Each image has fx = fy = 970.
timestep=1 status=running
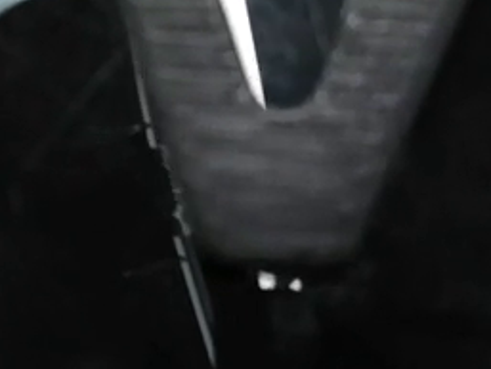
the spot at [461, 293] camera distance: 9.6 cm
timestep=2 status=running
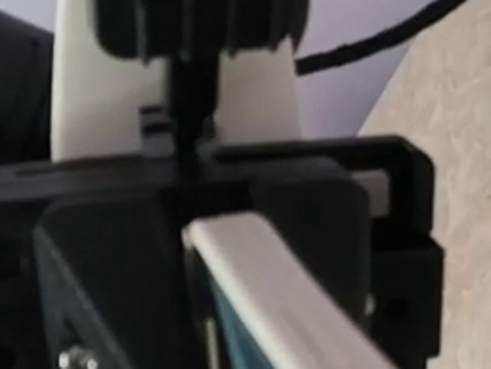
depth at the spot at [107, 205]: 16.5 cm
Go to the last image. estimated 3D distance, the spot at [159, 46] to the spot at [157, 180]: 2.6 cm
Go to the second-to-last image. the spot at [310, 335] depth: 9.7 cm
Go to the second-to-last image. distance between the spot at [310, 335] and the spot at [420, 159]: 2.1 cm
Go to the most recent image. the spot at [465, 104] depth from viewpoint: 52.4 cm
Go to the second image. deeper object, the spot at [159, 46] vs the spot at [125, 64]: The spot at [125, 64]
